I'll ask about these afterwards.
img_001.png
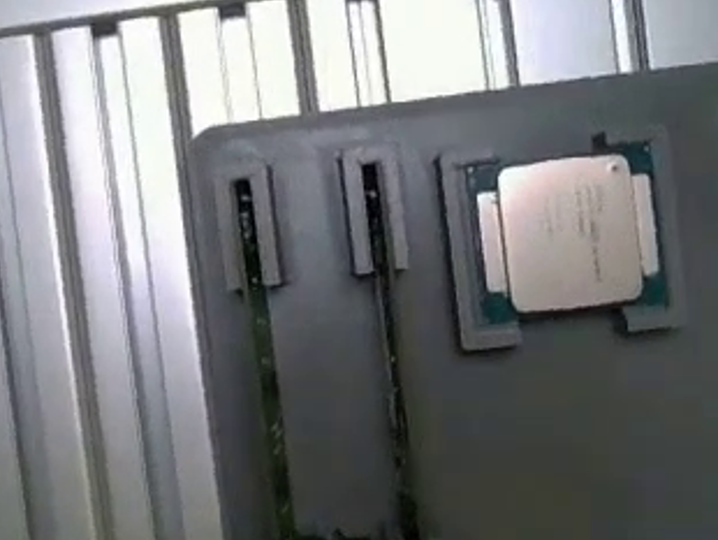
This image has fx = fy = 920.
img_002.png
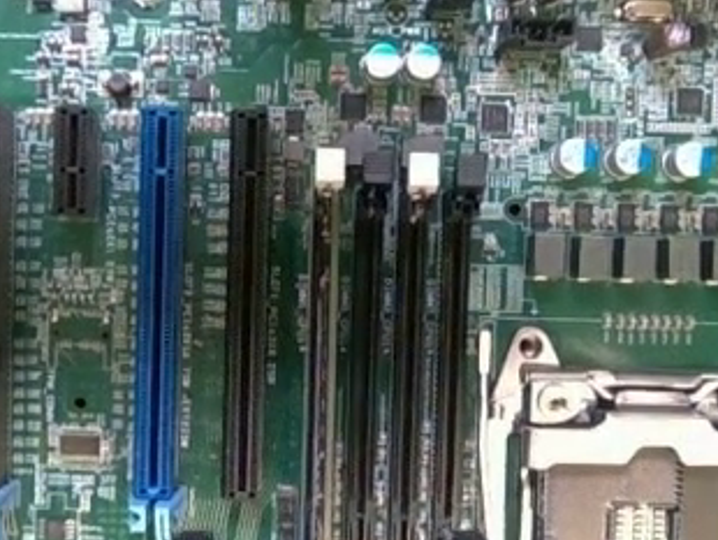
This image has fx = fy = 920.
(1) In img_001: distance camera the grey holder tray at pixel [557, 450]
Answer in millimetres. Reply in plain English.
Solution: The camera depth at the grey holder tray at pixel [557, 450] is 278 millimetres.
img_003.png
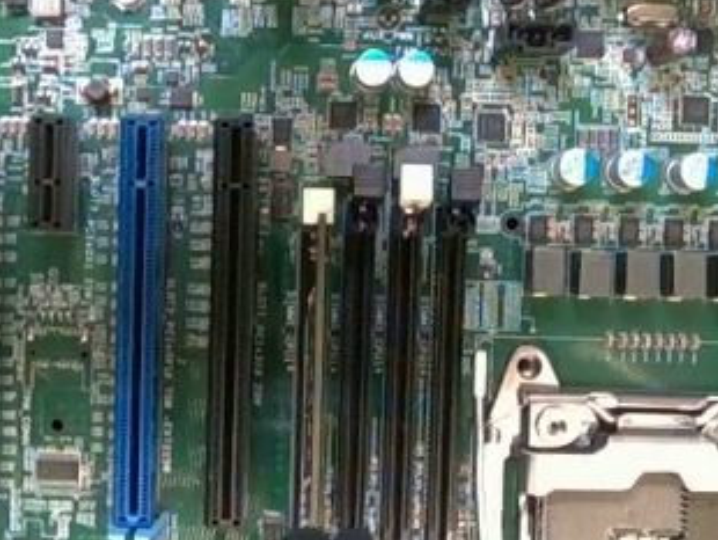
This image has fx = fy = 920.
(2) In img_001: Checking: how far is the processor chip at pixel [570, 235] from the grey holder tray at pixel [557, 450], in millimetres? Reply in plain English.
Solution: The grey holder tray at pixel [557, 450] lies at a distance from the processor chip at pixel [570, 235] of about 65 millimetres.
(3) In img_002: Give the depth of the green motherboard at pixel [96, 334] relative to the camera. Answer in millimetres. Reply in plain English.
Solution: The camera depth at the green motherboard at pixel [96, 334] is 213 millimetres.
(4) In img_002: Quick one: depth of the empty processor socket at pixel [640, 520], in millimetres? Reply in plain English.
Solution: The z-distance from the camera to the empty processor socket at pixel [640, 520] is 222 millimetres.
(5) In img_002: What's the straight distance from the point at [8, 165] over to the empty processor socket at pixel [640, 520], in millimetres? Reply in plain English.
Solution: The distance of the point at [8, 165] from the empty processor socket at pixel [640, 520] is about 171 millimetres.
